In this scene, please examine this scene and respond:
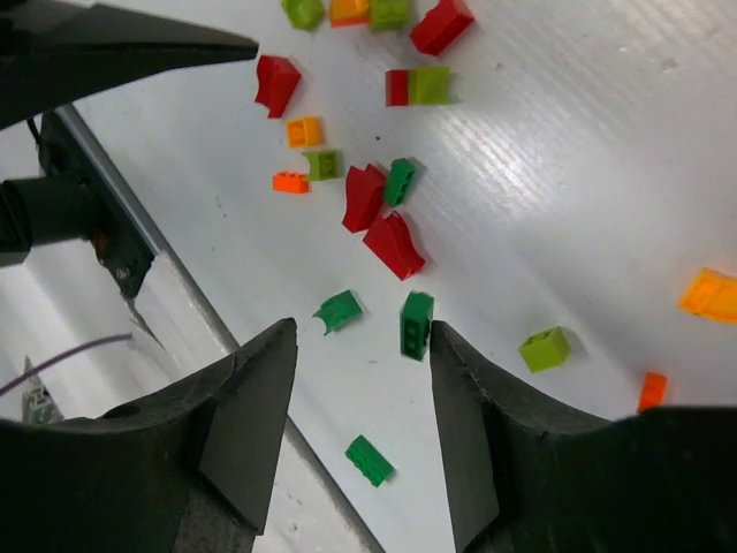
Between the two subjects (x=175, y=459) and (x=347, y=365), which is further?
(x=347, y=365)

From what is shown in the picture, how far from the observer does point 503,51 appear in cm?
19.1

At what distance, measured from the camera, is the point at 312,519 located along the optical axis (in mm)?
363

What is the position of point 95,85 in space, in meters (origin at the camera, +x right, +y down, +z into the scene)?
(-0.088, -0.059, 0.140)

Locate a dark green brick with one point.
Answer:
(416, 324)

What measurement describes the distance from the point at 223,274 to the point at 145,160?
0.413ft

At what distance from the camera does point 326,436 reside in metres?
0.33

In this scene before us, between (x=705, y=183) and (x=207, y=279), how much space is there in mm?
334

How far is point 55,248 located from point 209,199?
14.09 inches

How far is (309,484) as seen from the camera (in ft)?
1.16

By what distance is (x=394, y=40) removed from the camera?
0.720 feet

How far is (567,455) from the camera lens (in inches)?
1.75

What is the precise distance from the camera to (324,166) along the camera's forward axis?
0.26 metres

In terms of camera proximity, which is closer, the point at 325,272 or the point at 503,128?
the point at 503,128

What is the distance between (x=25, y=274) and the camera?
0.66 m

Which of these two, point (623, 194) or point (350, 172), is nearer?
point (623, 194)

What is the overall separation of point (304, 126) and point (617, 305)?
0.605 ft

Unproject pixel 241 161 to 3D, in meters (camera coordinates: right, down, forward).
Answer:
(-0.093, -0.077, 0.309)
